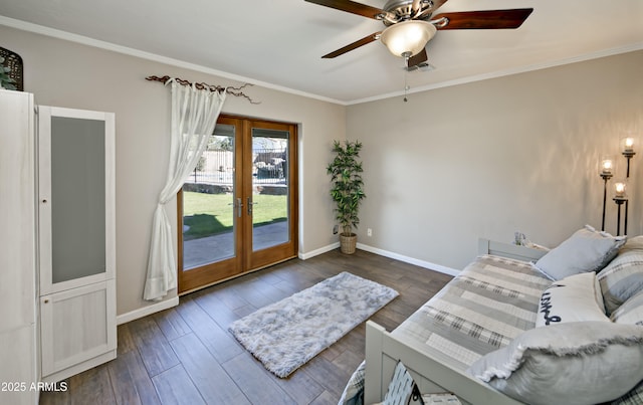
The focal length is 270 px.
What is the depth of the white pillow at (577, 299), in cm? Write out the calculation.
Edge pixels: (535, 320), (610, 320)
Real size ≈ 39.6 cm
Apparent size = 610 − 535 = 75 px
Depth = focal length × real size ÷ apparent size = 270 × 39.6 ÷ 75 = 142.6 cm
